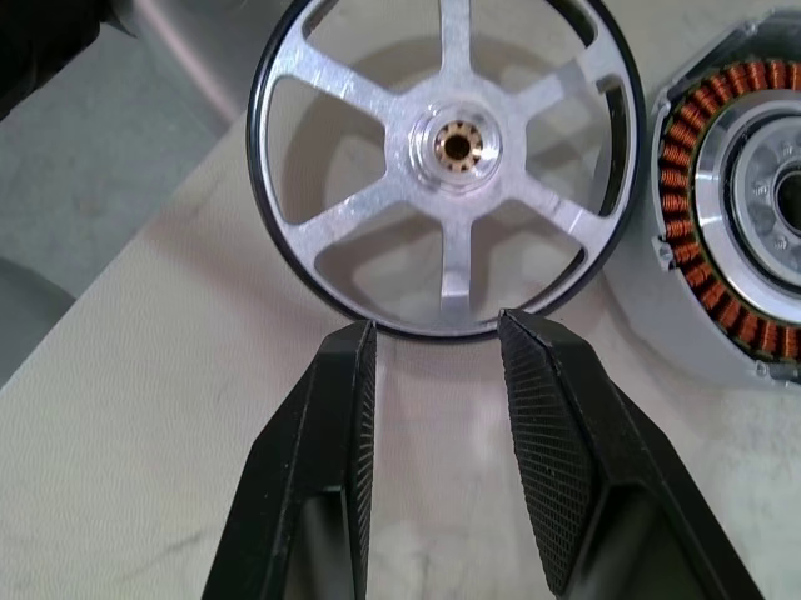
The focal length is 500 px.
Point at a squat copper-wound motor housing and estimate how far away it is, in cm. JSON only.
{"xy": [705, 268], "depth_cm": 11.8}
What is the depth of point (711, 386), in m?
0.14
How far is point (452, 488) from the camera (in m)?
0.13
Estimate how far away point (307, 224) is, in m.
0.11
